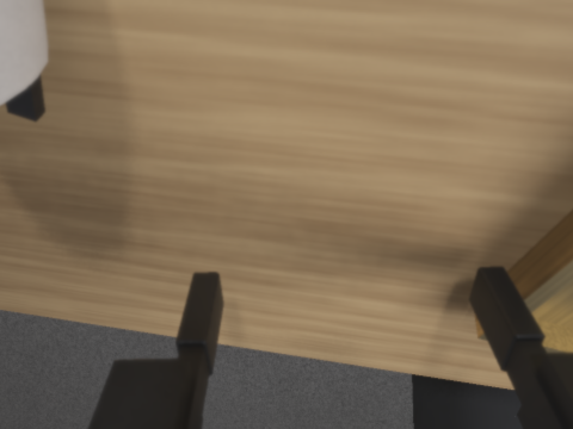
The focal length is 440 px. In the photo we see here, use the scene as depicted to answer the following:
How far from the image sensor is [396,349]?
172 mm

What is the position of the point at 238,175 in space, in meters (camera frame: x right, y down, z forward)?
(-0.013, -0.010, 0.118)

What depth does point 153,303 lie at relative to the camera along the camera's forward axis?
176mm

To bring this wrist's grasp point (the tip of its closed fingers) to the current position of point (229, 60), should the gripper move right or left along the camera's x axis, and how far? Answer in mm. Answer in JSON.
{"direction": "left", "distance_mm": 28}

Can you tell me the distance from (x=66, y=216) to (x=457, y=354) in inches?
5.81

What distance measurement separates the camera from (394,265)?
134mm

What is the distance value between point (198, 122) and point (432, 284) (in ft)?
0.282

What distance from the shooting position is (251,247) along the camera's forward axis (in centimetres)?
13.9

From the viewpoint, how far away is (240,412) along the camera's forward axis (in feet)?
8.466

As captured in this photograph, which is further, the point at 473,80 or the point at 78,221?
the point at 78,221

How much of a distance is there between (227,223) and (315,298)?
4.5 centimetres

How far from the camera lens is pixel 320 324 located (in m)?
0.168

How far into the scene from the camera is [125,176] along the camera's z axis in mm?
125

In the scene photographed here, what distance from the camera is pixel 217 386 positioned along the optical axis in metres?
2.335

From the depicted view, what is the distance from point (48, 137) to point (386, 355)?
14.2cm

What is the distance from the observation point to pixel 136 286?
169mm

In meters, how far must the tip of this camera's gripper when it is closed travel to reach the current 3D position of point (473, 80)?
0.061

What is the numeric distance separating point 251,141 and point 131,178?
0.130 feet

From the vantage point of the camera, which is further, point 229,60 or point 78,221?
point 78,221

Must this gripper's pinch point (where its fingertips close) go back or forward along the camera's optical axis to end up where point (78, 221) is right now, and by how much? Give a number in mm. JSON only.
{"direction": "forward", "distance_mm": 23}

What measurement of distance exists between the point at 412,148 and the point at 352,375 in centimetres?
203.1

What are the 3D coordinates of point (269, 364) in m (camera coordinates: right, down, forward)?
(-0.079, 0.685, 2.026)

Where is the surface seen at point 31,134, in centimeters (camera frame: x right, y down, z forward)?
(-6.8, -2.2, 11.9)
